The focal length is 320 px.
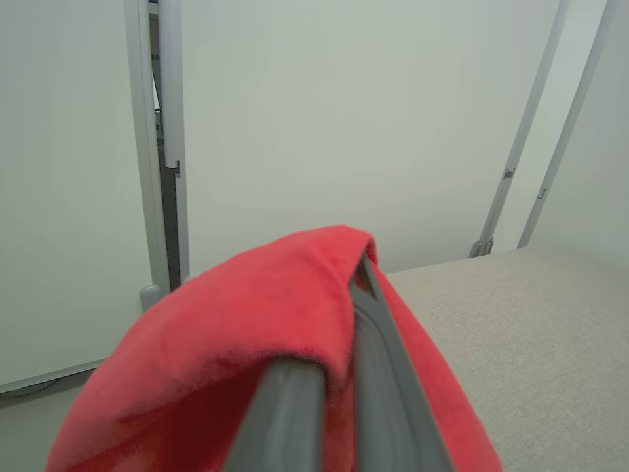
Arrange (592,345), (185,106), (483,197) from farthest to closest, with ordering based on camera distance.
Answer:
(483,197)
(185,106)
(592,345)

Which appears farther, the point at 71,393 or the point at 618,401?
the point at 71,393

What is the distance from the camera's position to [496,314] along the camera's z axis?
48.2 cm

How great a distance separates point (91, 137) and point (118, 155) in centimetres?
4.6

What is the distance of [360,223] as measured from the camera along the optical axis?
0.860 metres

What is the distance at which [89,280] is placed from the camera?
2.064 feet

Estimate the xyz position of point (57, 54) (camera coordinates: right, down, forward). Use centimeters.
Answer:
(-37.2, -26.3, 47.0)

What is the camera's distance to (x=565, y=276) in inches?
24.89

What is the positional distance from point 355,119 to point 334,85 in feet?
0.302

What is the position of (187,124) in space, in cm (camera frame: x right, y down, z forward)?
(-22.7, -20.1, 58.9)

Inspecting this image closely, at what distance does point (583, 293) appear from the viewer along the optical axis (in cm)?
57.1

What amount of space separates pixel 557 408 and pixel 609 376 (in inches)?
4.97

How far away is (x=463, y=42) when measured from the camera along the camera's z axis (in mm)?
743

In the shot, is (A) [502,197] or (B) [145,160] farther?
(A) [502,197]

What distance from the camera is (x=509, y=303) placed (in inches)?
20.21

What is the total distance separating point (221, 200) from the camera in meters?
0.682

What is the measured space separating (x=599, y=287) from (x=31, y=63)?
106.7 cm

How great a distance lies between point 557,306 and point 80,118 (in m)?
0.849

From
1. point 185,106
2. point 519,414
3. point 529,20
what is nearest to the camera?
point 519,414

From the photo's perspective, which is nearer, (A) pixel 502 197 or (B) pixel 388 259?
(B) pixel 388 259

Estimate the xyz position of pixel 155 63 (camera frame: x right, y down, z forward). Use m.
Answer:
(-0.261, -0.283, 0.536)

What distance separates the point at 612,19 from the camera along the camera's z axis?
0.740 metres

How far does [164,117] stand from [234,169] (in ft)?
0.503
